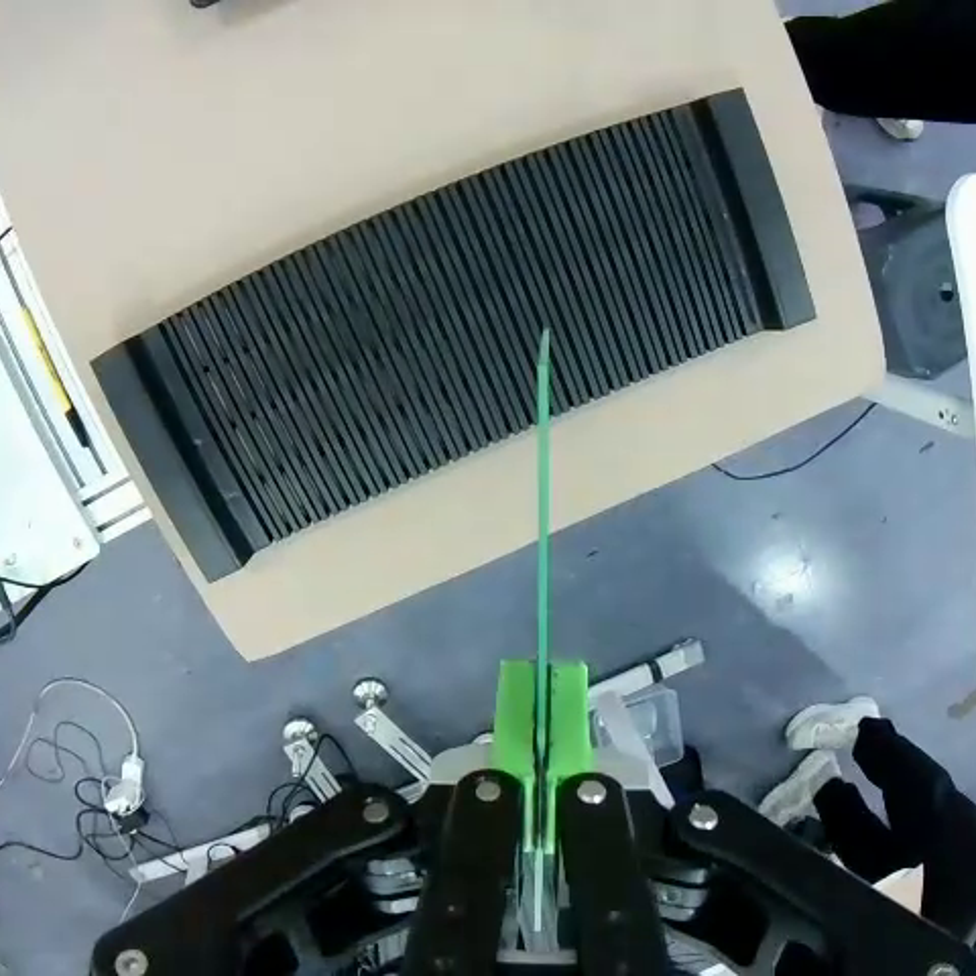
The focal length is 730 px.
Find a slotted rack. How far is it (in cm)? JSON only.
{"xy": [470, 336], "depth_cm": 48.4}
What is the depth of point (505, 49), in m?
0.44
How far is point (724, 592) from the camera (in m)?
1.69
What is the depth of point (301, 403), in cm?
47.5
